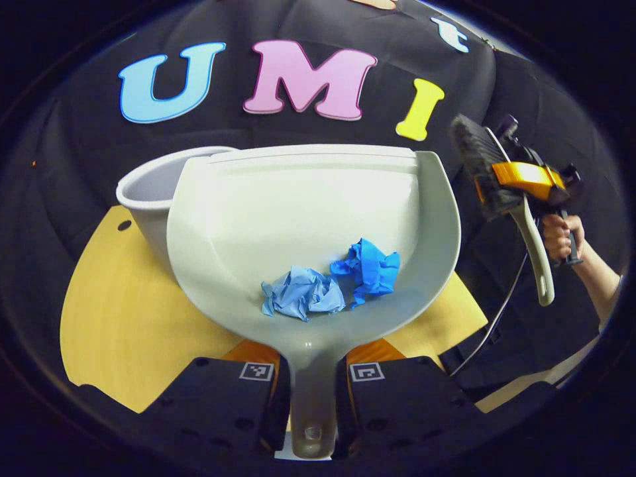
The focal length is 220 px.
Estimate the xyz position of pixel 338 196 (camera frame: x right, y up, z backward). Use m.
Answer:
(0.013, 0.030, -0.130)

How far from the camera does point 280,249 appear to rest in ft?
0.43

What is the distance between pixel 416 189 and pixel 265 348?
5.77 inches

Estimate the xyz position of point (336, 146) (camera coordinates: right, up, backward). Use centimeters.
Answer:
(1.3, 6.7, -12.3)

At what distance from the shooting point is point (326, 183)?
0.424 ft

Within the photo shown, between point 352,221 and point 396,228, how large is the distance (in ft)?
0.10

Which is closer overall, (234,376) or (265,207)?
(234,376)

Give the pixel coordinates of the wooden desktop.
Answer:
(119, 311)

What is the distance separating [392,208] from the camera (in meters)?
0.13

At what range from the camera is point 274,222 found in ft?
0.42

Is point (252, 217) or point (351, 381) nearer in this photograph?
point (351, 381)

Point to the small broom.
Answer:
[485,165]

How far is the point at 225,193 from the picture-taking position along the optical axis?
128mm

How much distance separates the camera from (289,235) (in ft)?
0.43

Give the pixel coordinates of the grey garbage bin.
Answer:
(152, 192)

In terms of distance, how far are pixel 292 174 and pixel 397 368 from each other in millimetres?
133

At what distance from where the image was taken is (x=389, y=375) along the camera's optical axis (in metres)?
0.06

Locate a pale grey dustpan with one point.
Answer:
(258,219)

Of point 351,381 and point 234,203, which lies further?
point 234,203

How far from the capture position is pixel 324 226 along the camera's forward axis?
13.1cm

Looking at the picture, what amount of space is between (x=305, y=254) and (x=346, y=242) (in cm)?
2.7
